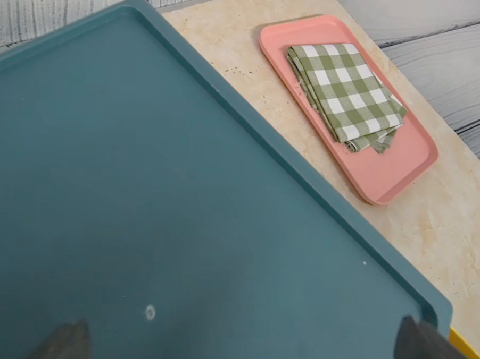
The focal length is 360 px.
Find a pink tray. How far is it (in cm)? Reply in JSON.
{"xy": [379, 176], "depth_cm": 51.4}
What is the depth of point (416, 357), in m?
0.084
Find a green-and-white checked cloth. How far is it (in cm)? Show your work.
Location: (361, 111)
Edges: (306, 45), (388, 145)
Size in the image = sqrt((388 - 306)^2 + (145 - 45)^2) = 129 px
True size: about 19.2 cm
Distance = focal length * true size / size in the image = 360 * 19.2 / 129 = 53.6 cm
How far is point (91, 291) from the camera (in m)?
0.109
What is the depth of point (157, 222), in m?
0.130
